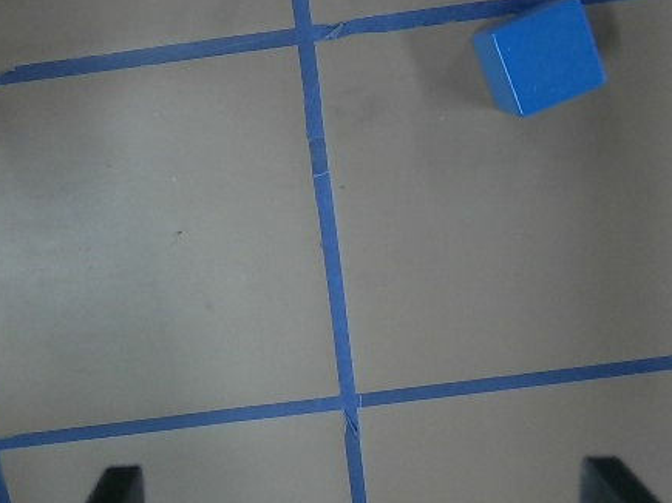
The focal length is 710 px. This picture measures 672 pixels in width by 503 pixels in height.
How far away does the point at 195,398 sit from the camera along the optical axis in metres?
0.48

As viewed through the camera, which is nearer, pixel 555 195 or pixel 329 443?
pixel 555 195

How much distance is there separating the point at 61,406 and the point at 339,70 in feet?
0.95

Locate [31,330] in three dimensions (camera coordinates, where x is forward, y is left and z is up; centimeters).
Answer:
(46.5, 20.0, -5.2)

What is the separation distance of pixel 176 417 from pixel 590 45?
346 millimetres

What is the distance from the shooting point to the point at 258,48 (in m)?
0.42

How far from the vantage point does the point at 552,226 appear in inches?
18.05

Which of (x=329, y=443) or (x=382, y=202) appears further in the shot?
(x=329, y=443)

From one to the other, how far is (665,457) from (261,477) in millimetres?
278

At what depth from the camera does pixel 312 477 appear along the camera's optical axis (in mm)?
502

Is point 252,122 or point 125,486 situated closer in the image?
point 125,486

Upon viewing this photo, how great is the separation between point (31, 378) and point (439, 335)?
272mm

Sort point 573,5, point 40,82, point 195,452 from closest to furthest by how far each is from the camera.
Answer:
point 573,5, point 40,82, point 195,452

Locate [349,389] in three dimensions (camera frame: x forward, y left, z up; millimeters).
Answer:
(485, -9, -92)

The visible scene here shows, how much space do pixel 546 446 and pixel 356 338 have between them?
0.15 m

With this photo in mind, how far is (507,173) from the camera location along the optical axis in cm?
44.8

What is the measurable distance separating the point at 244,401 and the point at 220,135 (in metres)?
0.18

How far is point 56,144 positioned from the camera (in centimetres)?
43.2

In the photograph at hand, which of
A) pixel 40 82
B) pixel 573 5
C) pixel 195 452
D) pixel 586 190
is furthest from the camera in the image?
pixel 195 452

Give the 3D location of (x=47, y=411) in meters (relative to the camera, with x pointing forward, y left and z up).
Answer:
(0.481, 0.195, -0.108)

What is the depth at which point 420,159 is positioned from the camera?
443 millimetres

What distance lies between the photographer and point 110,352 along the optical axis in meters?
0.47

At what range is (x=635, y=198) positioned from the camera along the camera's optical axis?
1.495ft
